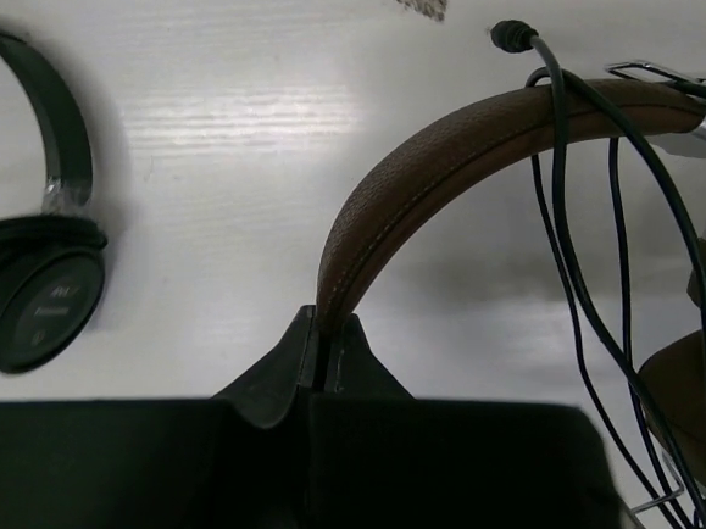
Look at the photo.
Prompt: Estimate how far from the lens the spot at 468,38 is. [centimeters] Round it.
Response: 21 cm

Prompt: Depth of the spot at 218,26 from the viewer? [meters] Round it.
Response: 0.21 m

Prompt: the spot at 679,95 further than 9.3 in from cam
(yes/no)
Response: no

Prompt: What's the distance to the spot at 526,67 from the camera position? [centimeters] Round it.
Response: 21 cm

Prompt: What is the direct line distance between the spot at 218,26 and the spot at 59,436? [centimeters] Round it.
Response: 22 cm

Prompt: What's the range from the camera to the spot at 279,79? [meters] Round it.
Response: 0.22 m

